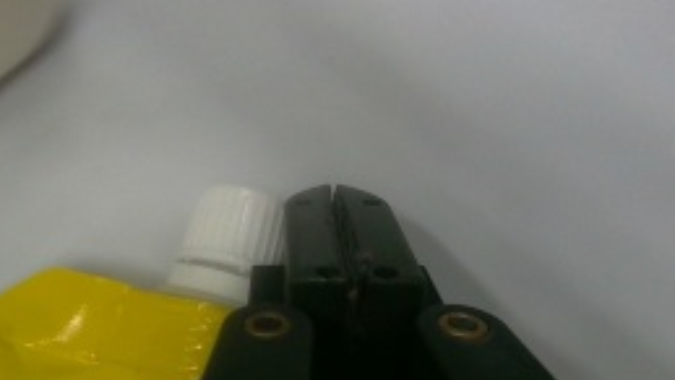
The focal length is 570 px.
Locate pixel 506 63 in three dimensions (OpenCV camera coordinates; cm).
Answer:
(3.8, -2.9, 13.5)

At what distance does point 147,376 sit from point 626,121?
4.33 inches

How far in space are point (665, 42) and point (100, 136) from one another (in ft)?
0.430

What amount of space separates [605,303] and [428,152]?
0.147ft

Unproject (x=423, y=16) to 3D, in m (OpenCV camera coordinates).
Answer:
(0.020, -0.042, 0.142)

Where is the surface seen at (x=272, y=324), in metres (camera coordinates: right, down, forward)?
(-0.008, 0.017, 0.071)

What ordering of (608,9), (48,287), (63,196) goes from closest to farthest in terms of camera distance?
1. (48,287)
2. (63,196)
3. (608,9)

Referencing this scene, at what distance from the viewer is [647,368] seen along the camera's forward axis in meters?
0.105

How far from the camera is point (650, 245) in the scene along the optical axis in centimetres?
11.6

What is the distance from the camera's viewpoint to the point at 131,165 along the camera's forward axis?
0.124 metres

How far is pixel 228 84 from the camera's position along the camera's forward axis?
13.4cm

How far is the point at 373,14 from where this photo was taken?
5.61 inches

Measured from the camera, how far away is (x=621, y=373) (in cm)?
10.5

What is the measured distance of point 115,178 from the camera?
0.122 metres

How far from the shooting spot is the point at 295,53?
137 millimetres

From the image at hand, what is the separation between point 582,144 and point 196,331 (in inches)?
3.55

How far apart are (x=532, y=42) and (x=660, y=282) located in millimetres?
60

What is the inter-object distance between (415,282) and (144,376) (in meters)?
0.040

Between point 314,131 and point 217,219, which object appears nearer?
point 217,219

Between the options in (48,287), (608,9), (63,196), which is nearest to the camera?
(48,287)

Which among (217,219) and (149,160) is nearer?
(217,219)

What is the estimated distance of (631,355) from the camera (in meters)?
0.106

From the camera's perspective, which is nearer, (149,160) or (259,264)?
(259,264)
